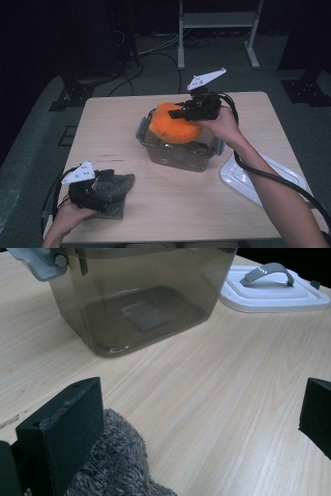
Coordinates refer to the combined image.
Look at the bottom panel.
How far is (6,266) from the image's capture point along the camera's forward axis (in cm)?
40.2

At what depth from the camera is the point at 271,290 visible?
0.410m

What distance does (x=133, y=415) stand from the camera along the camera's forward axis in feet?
0.716

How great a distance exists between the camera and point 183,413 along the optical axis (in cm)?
22.4

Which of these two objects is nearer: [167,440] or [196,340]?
[167,440]

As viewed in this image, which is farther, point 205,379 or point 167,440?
point 205,379

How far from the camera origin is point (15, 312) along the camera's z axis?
313mm

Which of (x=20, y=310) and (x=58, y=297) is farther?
(x=20, y=310)

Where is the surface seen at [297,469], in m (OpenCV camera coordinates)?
(0.119, 0.088, 0.192)

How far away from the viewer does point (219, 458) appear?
195 millimetres

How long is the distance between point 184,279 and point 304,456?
8.62 inches

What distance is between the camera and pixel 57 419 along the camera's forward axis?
6.4 centimetres

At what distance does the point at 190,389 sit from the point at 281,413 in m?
0.102

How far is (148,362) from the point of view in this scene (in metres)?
0.270

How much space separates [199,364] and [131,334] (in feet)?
0.289

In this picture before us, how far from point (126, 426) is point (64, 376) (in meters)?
0.101

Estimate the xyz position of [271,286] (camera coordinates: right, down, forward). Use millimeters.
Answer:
(209, -168, 426)

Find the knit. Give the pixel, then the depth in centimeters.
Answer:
(112, 465), 15.4 centimeters
